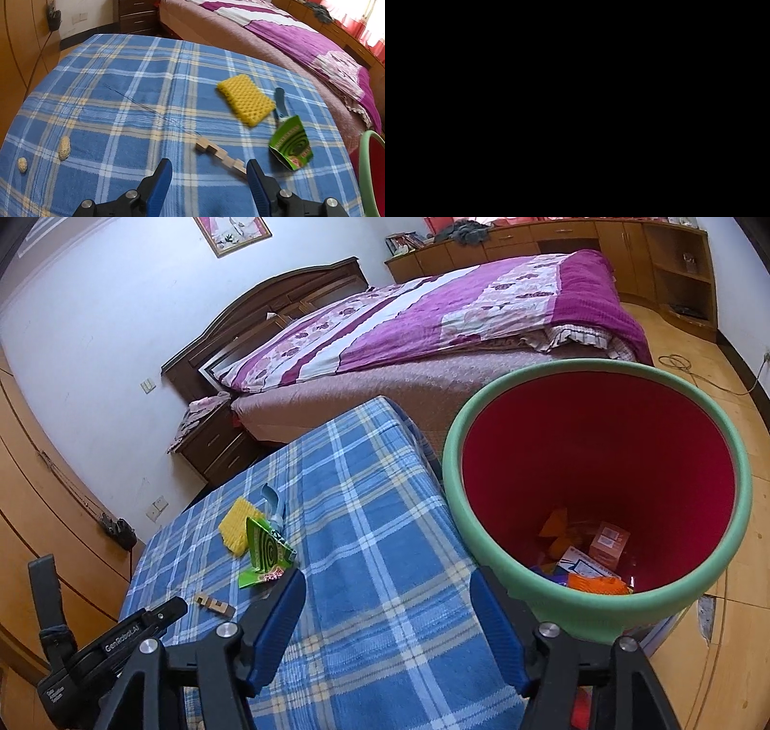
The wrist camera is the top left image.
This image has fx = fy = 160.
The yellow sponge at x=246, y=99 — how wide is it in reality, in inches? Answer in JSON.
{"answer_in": 3.1}

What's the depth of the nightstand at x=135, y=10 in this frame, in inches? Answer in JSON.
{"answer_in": 45.0}

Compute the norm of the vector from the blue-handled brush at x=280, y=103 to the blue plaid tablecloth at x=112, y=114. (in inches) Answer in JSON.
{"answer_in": 9.3}

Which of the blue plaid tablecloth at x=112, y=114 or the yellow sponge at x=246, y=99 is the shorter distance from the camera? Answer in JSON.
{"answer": "blue plaid tablecloth"}

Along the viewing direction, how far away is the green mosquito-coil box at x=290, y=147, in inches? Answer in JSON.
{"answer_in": 7.5}

